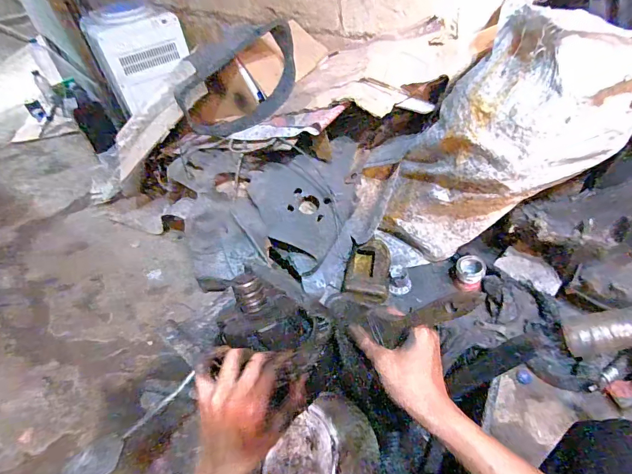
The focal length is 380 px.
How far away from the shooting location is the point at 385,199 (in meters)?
1.042

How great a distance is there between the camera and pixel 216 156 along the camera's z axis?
106.9 centimetres

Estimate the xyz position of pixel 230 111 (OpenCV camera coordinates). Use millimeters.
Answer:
(-235, -350, 1124)

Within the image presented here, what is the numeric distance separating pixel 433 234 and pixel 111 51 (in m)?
1.338

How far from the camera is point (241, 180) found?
1.014m

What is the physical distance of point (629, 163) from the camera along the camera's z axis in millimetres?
744

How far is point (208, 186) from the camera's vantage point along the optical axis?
1038 millimetres

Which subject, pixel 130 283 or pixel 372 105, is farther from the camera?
pixel 130 283

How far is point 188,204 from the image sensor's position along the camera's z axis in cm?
105.8

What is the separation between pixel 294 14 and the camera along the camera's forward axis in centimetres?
135.2

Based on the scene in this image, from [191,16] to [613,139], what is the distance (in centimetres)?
154.0

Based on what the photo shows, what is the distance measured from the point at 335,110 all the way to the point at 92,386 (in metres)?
0.867

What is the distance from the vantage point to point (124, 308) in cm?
107.9

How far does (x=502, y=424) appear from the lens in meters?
0.740

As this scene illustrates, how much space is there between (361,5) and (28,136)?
5.713ft

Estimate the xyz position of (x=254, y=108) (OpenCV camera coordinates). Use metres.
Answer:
(-0.167, -0.356, 1.114)

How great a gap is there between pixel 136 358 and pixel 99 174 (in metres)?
0.890

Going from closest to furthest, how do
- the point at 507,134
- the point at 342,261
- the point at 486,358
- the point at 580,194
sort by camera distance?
the point at 486,358 < the point at 507,134 < the point at 580,194 < the point at 342,261

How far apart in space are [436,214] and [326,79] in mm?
472

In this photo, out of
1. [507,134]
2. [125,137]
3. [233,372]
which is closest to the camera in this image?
[233,372]

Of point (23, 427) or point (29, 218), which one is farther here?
point (29, 218)

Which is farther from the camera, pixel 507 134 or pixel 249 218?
pixel 249 218

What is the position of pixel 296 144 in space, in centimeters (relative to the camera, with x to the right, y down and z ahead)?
(-4.3, -21.5, 93.2)
